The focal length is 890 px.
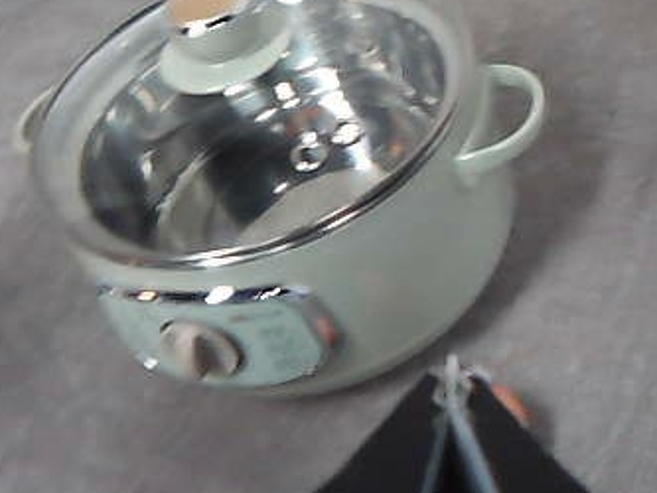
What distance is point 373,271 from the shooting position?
1.386 feet

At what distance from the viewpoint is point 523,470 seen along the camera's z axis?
3.83 inches

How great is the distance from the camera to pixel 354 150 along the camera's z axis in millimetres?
565

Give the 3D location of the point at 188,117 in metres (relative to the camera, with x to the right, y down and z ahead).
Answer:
(-0.082, -0.077, 0.542)

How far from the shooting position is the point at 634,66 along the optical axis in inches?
23.64

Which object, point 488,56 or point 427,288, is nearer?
point 427,288

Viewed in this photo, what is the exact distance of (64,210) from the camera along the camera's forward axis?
46.9 cm

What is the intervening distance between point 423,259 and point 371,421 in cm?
10.4

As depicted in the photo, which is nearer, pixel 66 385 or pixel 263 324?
pixel 263 324

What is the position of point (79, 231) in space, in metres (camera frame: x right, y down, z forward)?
(-0.119, -0.008, 0.454)

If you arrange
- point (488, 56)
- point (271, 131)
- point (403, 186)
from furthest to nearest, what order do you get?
point (488, 56)
point (271, 131)
point (403, 186)

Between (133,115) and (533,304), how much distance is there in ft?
0.83

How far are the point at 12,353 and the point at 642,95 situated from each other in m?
0.44

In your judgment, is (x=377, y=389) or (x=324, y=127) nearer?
(x=377, y=389)

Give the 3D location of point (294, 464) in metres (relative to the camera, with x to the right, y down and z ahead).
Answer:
(-0.017, 0.116, 0.484)

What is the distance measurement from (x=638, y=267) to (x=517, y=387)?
10.2 cm

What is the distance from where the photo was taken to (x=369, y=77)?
1.750ft

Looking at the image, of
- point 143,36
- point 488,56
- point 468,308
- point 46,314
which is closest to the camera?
point 468,308

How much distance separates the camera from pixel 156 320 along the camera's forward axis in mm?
440

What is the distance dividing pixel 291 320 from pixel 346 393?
98mm

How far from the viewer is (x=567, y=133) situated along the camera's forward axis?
1.897 feet

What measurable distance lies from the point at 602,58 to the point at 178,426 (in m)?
0.38

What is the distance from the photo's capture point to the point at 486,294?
0.52 m
